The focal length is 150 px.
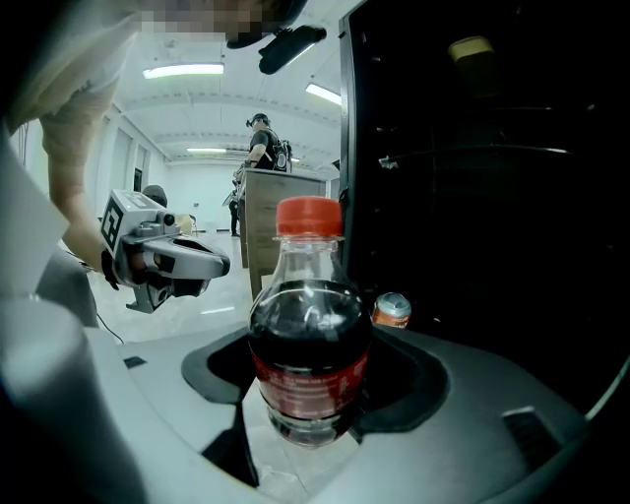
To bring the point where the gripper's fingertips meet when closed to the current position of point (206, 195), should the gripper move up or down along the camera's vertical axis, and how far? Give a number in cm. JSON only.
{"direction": "up", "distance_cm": 201.1}

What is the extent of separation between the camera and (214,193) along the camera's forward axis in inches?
180.76

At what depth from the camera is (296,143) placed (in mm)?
4189

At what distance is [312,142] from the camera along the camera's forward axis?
161.40 inches

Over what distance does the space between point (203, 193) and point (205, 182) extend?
1.301 feet

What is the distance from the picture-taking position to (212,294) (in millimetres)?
885

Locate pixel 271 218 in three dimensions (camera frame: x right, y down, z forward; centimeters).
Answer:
(-22.6, -16.5, 74.0)

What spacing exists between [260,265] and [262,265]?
0.035ft

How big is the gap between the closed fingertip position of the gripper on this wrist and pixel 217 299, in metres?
1.00

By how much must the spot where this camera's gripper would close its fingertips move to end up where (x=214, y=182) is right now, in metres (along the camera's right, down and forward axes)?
(-3.625, -2.484, 4.383)

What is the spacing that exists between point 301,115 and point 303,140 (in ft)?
4.63

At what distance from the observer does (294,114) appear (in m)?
2.56

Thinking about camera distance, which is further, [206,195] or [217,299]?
[206,195]

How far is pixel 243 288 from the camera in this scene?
1007mm

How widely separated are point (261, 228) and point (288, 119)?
12.452ft

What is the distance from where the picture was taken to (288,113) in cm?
250.1

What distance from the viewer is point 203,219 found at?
4590mm

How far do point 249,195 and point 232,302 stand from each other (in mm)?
639

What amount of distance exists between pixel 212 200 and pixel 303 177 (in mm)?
5476

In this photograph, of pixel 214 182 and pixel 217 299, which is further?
pixel 214 182

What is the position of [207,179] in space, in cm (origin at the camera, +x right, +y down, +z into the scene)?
(-384.7, -251.6, 433.8)

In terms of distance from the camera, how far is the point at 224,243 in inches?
112.60

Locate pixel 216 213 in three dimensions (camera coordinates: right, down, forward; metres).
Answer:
(-3.627, -1.355, 4.792)
